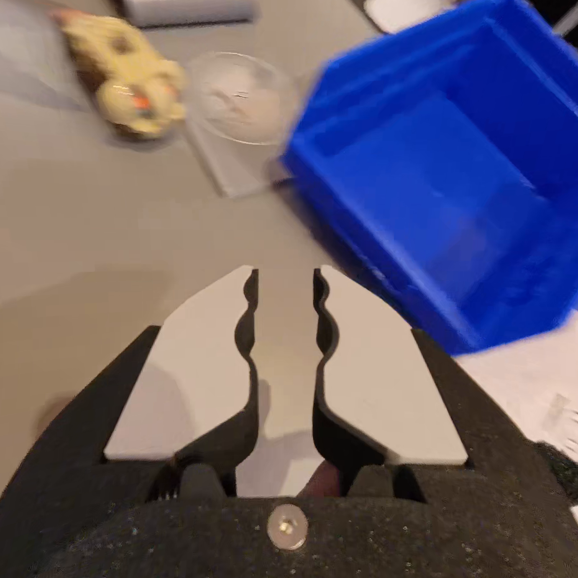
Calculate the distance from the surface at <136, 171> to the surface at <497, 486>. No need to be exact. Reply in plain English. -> Between the surface at <136, 171> and the surface at <497, 486>, the distance is 28 centimeters.
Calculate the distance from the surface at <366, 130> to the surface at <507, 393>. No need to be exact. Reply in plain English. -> Between the surface at <366, 130> and the surface at <507, 393>, the distance is 26 centimeters.
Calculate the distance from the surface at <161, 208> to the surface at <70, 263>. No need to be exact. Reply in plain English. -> Between the surface at <161, 208> and the surface at <70, 263>, the distance is 7 centimeters.
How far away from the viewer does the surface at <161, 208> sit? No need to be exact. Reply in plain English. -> From the lens, the surface at <161, 208> is about 26 centimeters away.
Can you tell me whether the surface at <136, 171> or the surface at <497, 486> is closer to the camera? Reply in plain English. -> Between the surface at <497, 486> and the surface at <136, 171>, the nearer to the camera turns out to be the surface at <497, 486>.
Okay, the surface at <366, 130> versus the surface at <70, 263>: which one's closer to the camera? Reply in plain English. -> Between the surface at <366, 130> and the surface at <70, 263>, the one more in the foreground is the surface at <70, 263>.
